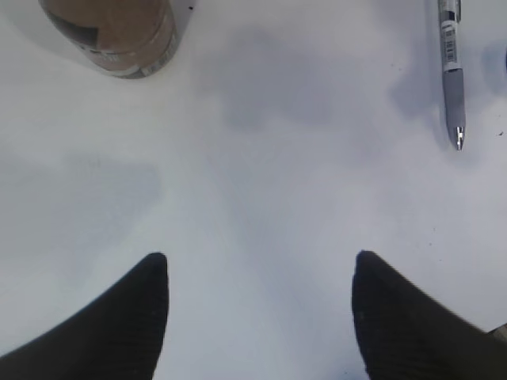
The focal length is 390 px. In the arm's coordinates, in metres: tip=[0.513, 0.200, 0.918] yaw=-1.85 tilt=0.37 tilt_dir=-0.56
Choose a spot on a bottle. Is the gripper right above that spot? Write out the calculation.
Bottle: at (125, 36)
Where the gripper would land: (235, 221)
Gap right in the picture ≈ -0.056 m
Gap up in the picture ≈ 0.097 m
Picture right, in the arm's axes = (cos(yaw), sin(yaw)) = (cos(-1.85), sin(-1.85)) = (-0.276, -0.961)
Picture up, in the arm's axes = (-sin(yaw), cos(yaw)) = (0.961, -0.276)
Move = gap right × picture right + gap up × picture up = -0.056 × (-0.276, -0.961) + 0.097 × (0.961, -0.276) = (0.109, 0.027) m
Target = tip + move = (0.513, 0.200) + (0.109, 0.027) = (0.622, 0.227) m
Distance to move = √(0.109² + 0.027²) = 0.112 m
Lined up (within 0.02 m)? 0.112 ≥ 0.02, so no
